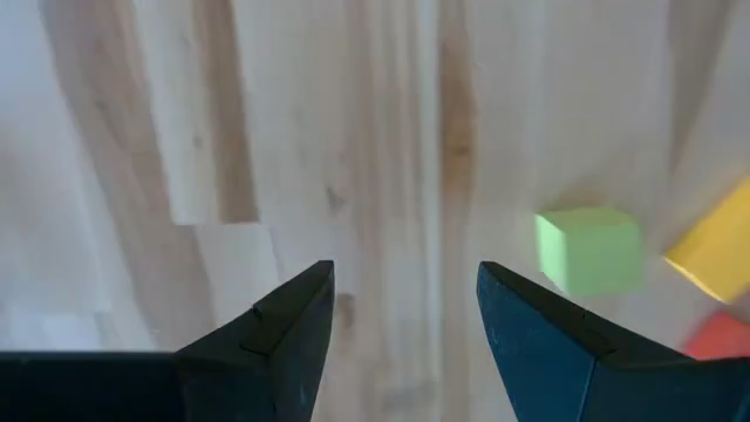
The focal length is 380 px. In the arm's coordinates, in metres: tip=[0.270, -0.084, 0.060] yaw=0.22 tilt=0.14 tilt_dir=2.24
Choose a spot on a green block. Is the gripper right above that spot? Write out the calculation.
Green block: at (591, 249)
Where the gripper would land: (409, 220)
Error right in the picture ≈ 0.076 m
Error up in the picture ≈ -0.006 m
Picture right, in the arm's axes = (cos(yaw), sin(yaw)) = (cos(0.22), sin(0.22)) = (0.976, 0.218)
Picture up, in the arm's axes = (-sin(yaw), cos(yaw)) = (-0.218, 0.976)
Move = error right × picture right + error up × picture up = 0.076 × (0.976, 0.218) + (-0.006) × (-0.218, 0.976) = (0.075, 0.011) m
Target = tip + move = (0.270, -0.084) + (0.075, 0.011) = (0.345, -0.073) m
Distance to move = √(0.075² + 0.011²) = 0.076 m
Lined up (within 0.02 m)? 0.076 ≥ 0.02, so no
